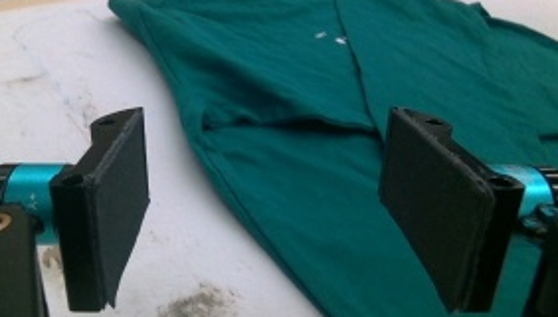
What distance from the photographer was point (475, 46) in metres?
0.404

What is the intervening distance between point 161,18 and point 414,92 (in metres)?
0.193

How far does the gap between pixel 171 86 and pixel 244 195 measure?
0.343ft

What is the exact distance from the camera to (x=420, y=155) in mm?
97

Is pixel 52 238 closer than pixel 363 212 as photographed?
Yes

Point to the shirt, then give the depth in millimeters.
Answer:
[361, 66], 341 millimeters

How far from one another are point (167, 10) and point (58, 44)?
9.2cm

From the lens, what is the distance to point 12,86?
26.6 centimetres

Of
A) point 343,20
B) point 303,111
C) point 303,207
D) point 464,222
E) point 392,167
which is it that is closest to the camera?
point 464,222

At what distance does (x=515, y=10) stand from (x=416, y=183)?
0.513m

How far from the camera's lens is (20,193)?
7.6cm

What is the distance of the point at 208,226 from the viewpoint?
0.206 meters

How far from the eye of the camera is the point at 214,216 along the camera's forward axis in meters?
0.211

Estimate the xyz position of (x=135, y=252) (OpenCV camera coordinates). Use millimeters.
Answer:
(-64, 42, 187)

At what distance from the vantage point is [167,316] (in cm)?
16.8

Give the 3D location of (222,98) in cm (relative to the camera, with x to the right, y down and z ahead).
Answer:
(-3.7, -3.9, 27.3)

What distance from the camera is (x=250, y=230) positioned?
206 mm

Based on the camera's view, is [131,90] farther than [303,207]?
Yes
